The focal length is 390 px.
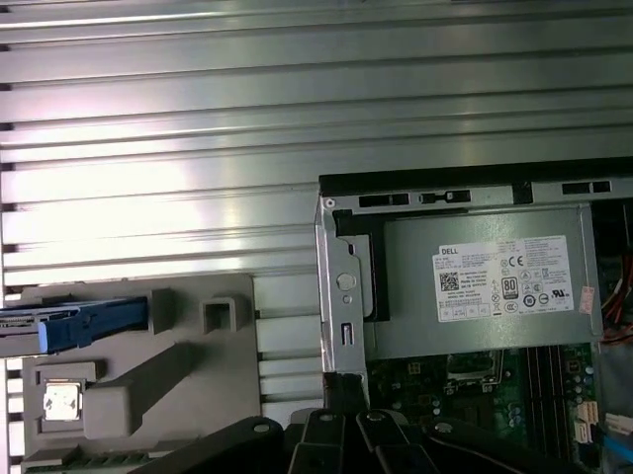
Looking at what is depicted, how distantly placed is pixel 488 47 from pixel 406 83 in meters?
0.09

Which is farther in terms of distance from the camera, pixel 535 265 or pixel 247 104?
pixel 247 104

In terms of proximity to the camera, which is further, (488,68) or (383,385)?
(488,68)

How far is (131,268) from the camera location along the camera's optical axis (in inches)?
14.63

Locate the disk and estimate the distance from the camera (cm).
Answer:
(80, 324), 23.4 cm

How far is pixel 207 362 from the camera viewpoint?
363 mm

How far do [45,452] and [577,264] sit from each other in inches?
17.49

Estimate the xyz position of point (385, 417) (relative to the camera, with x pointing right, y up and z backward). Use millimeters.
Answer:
(20, -52, -114)

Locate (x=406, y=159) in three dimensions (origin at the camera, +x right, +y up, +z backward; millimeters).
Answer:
(87, 81, -381)

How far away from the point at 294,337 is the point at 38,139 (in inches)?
12.36

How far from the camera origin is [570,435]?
350mm

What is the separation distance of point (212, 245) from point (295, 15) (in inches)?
9.56

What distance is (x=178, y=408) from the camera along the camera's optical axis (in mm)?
360

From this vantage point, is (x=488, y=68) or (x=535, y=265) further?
(x=488, y=68)

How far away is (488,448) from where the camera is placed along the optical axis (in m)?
0.10

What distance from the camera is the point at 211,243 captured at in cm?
37.4

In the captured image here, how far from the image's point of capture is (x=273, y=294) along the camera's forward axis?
1.221 ft

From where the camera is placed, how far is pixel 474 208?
212 mm
